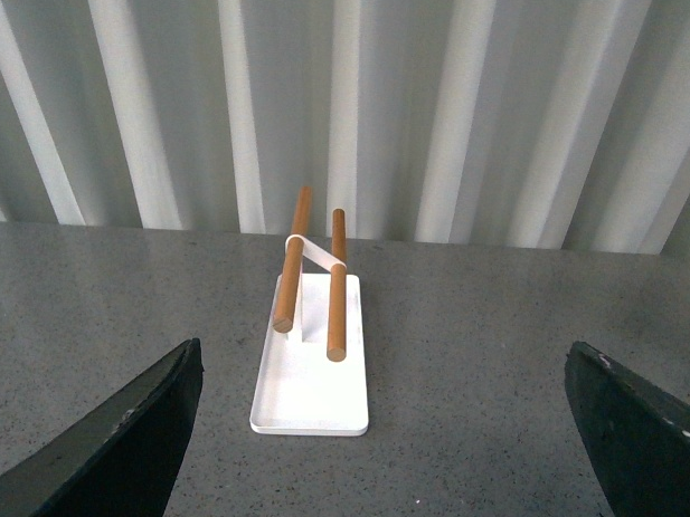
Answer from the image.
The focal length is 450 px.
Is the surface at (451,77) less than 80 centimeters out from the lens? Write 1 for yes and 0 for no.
1
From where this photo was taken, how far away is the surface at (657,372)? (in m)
Measured from the camera, the surface at (657,372) is 0.493 meters away.
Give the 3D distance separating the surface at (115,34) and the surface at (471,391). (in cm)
The surface at (471,391) lies at a distance from the surface at (115,34) of about 60.1 centimeters.
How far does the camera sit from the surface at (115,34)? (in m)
The range from the camera to the surface at (115,34) is 0.557 meters.
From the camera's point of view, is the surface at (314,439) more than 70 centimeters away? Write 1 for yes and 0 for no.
0
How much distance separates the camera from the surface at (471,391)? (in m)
The z-distance from the camera to the surface at (471,391) is 0.454 meters.
